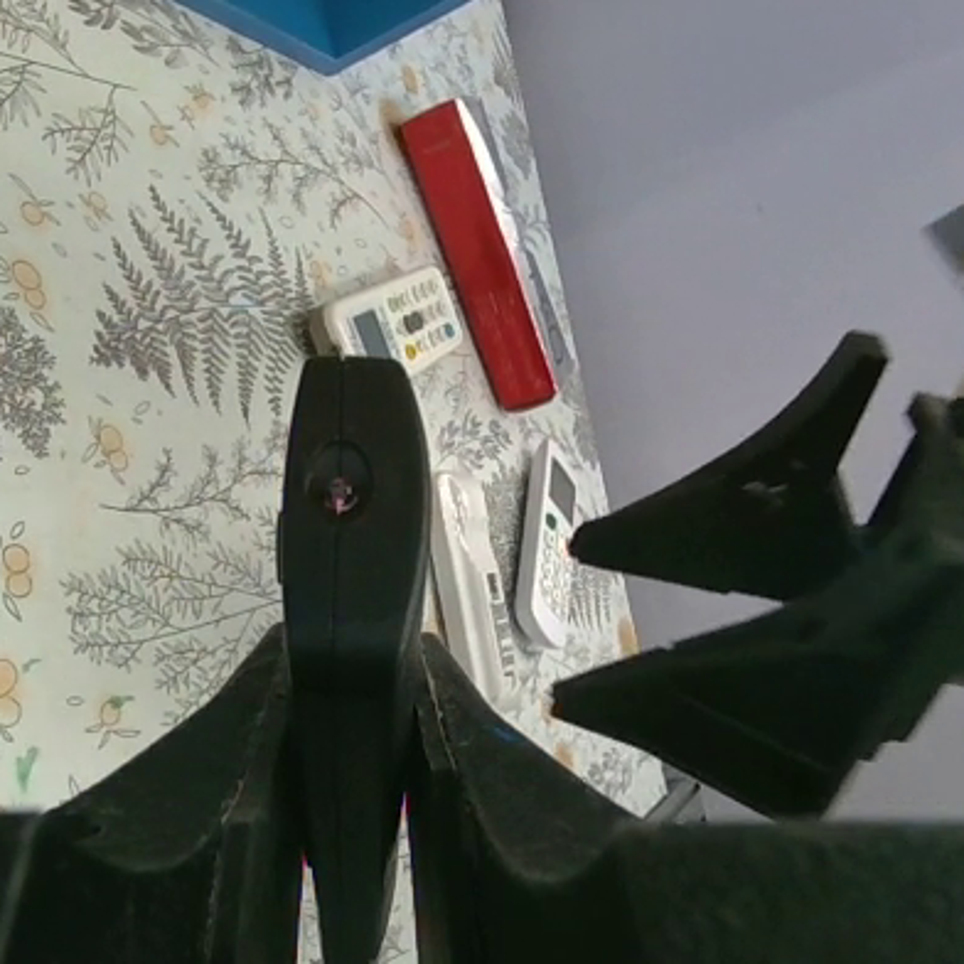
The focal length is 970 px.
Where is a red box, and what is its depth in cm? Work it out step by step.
Pixel: (448, 156)
Edge pixels: (433, 109), (538, 404)
Span in pixels = √((538 - 433)² + (404 - 109)²) = 313 px
Real span ≈ 18.4 cm
Depth = focal length × real span / span in pixels = 970 × 18.4 / 313 = 57.0 cm
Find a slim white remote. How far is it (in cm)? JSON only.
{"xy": [542, 606], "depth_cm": 57.4}
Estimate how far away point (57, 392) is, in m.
0.318
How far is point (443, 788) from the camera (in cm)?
8.7
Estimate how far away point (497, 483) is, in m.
0.598
